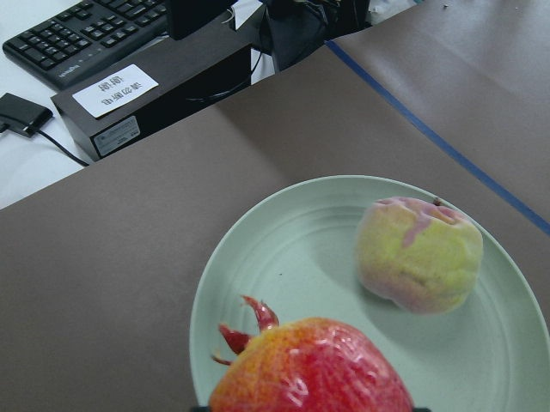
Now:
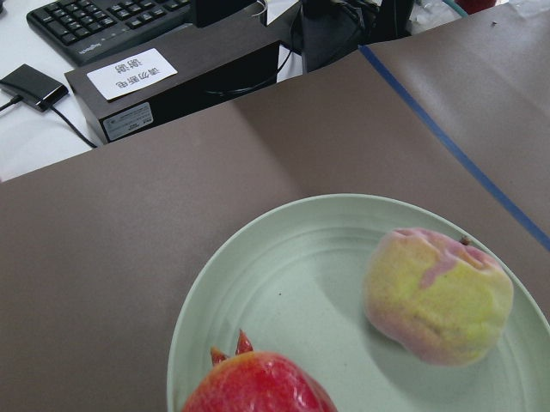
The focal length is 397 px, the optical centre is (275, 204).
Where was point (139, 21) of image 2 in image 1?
[114, 40]
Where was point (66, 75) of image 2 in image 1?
[52, 98]
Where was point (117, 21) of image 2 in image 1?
[92, 42]
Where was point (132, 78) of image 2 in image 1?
[116, 94]
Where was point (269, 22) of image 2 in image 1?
[238, 27]
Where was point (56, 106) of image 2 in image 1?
[43, 129]
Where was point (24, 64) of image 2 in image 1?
[6, 93]
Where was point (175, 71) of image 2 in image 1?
[156, 83]
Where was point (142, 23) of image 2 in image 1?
[116, 41]
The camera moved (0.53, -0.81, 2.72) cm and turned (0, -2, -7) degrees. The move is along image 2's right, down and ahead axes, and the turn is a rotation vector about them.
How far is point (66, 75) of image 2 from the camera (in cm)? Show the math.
Match in image 1: (52, 98)
Lens distortion: small
With the camera's turn undone = (52, 98) rotated by (0, 2, 7) degrees = (84, 75)
Parallax in x = 84 - 66 = 18 px
Pixels from centre = 84 - 275 = -191 px
Depth = (focal length · move right - pixels from centre · move ahead) / parallax = (397 · 0.53 - (-191) · 2.72) / 18 = (210.41 - (-519.52)) / 18 = 729.93 / 18 = 40.6 cm
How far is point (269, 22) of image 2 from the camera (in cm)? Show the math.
Match in image 1: (238, 27)
Lens distortion: small
With the camera's turn undone = (238, 27) rotated by (0, 2, 7) degrees = (274, 25)
Parallax in x = 274 - 269 = 5 px, too small to triangulate
Depth ≈ 56.9 cm
